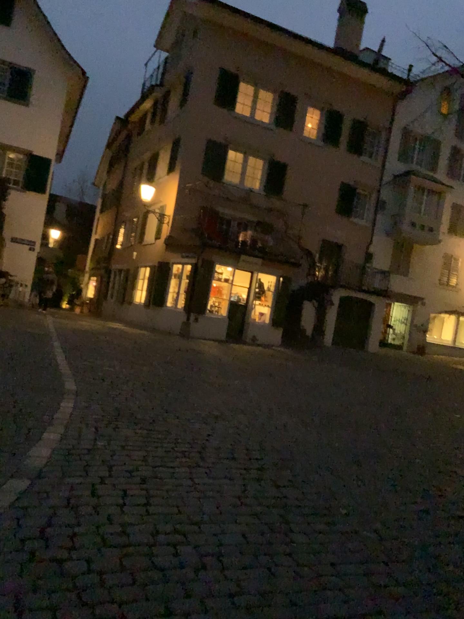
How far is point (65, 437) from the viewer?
4.20 m

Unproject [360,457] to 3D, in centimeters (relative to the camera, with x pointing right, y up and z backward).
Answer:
(123, -147, -491)

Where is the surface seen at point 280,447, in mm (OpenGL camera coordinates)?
(468, -1375, -4898)

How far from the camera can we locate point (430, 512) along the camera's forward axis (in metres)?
3.77

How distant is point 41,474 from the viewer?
3.41 meters

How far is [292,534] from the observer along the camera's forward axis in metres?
3.11

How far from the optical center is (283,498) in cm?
366

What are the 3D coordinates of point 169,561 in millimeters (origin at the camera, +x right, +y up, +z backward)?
(-310, -1292, -2578)

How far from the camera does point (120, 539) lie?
2.71 metres

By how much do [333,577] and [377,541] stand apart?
619 mm

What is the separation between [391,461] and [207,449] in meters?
1.77

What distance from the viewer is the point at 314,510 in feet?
11.6

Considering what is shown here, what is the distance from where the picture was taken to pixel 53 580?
2.28 m

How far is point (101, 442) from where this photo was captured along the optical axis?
4.23 meters

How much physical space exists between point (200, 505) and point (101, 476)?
0.73 m
